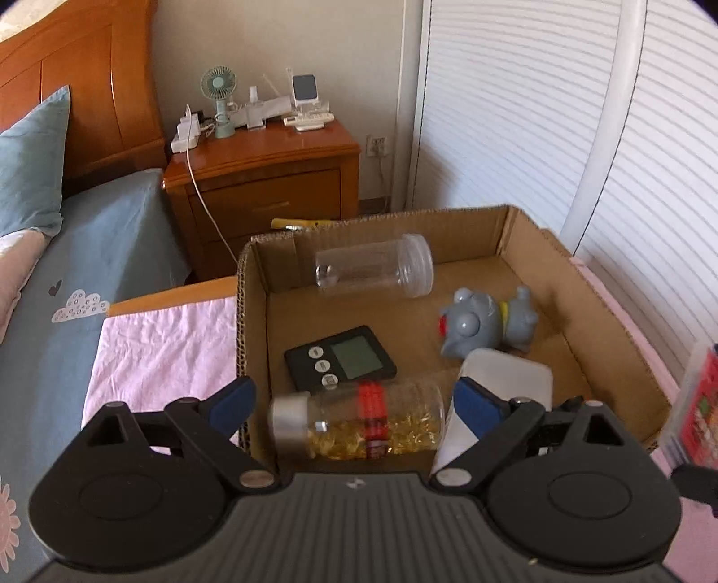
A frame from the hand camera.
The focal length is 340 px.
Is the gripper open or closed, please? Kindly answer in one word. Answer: Open
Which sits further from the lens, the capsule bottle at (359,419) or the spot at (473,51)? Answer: the spot at (473,51)
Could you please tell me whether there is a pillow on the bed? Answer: Yes, there is a pillow on the bed.
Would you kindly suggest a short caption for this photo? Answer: Cardboard box of small items in a bedroom
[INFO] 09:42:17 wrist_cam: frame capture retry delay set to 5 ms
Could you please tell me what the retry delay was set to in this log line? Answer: The retry delay was set to 5 ms.
